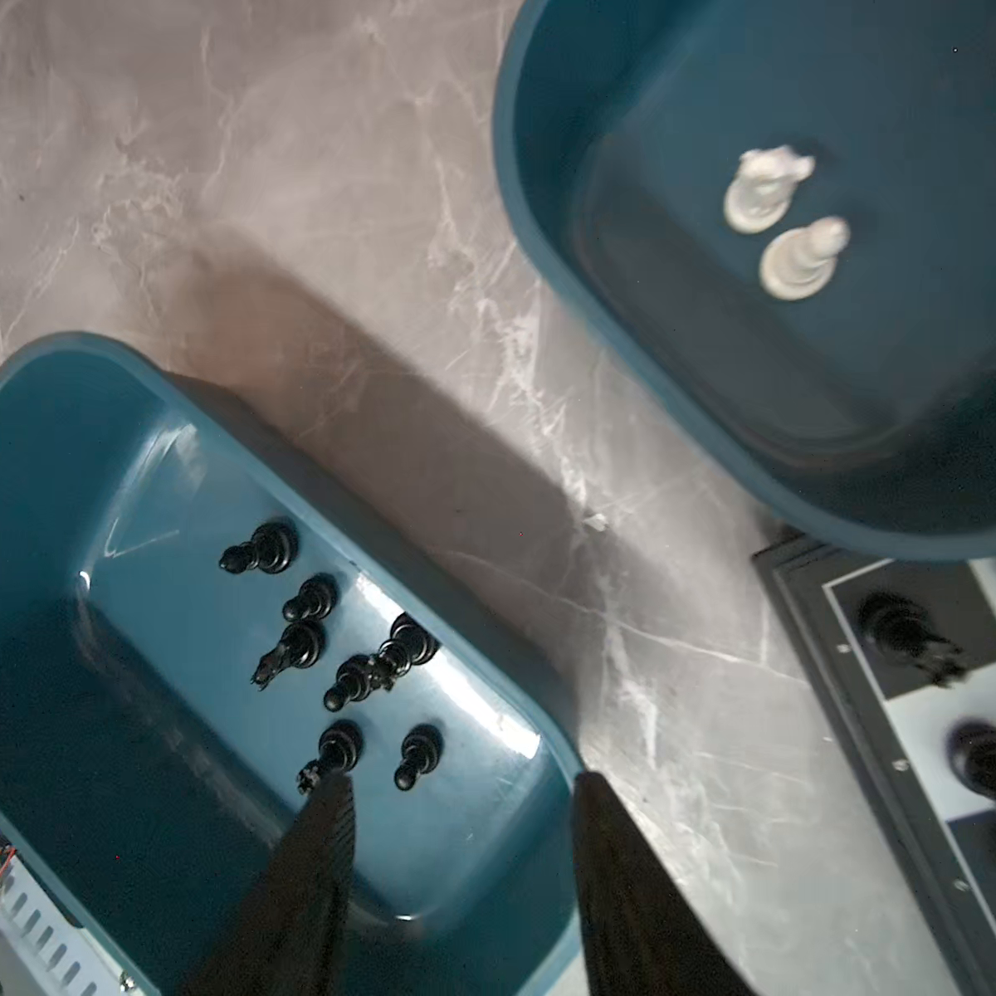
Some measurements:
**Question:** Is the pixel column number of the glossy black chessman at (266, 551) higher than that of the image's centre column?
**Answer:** No

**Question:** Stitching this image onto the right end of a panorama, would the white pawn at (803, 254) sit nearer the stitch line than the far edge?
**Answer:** No

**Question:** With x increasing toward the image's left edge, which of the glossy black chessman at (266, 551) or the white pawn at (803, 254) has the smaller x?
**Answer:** The white pawn

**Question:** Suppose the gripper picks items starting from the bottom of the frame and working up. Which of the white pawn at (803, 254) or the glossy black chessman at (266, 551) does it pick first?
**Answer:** The glossy black chessman

